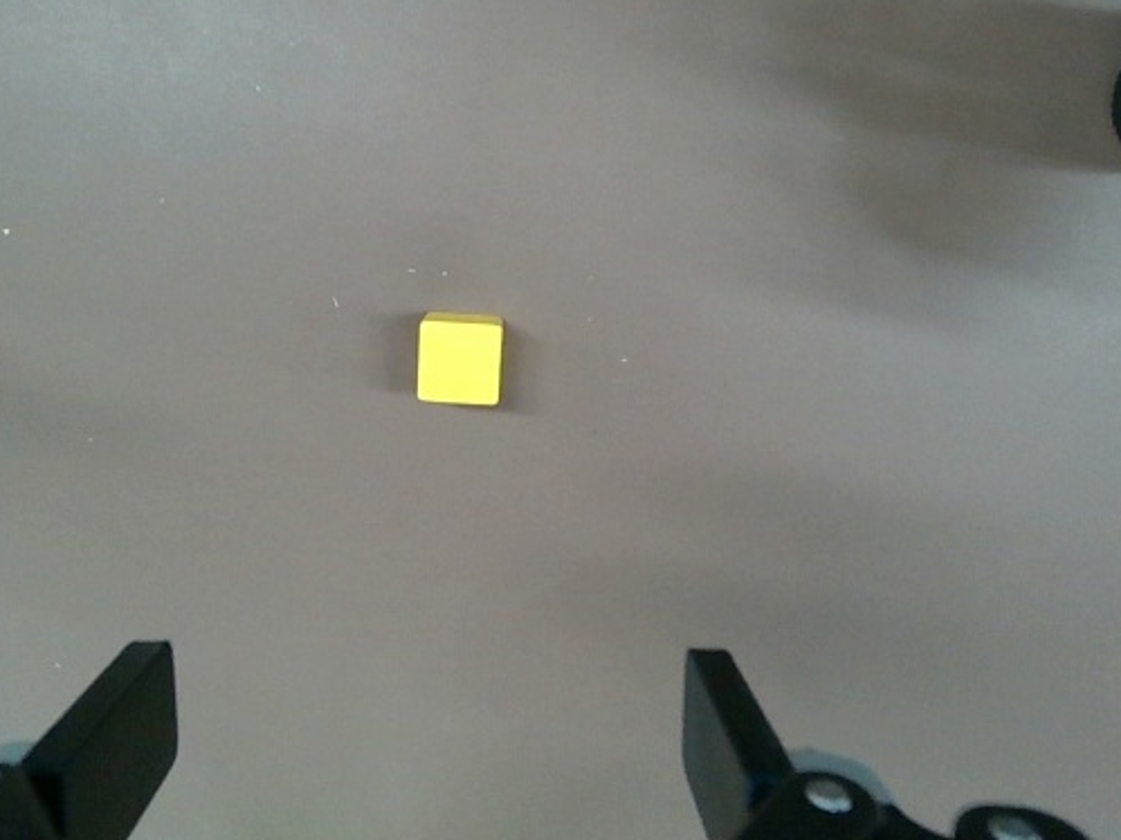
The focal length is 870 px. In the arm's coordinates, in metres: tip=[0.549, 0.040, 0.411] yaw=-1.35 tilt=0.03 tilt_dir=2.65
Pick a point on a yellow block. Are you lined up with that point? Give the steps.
Yellow block: at (461, 344)
Going straight down, the gripper lands at: (482, 368)
Offset right in the image ≈ -0.013 m
Offset up in the image ≈ 0.015 m
Image right, in the arm's axes = (cos(yaw), sin(yaw)) = (cos(-1.35), sin(-1.35)) = (0.219, -0.976)
Image up, in the arm's axes = (-sin(yaw), cos(yaw)) = (0.976, 0.219)
Move = offset right × image right + offset up × image up = -0.013 × (0.219, -0.976) + 0.015 × (0.976, 0.219) = (0.012, 0.016) m
Target = tip + move = (0.549, 0.040) + (0.012, 0.016) = (0.561, 0.056) m
Distance to move = √(0.012² + 0.016²) = 0.02000 m
Lined up (within 0.02 m)? 0.02000 ≥ 0.02, so no
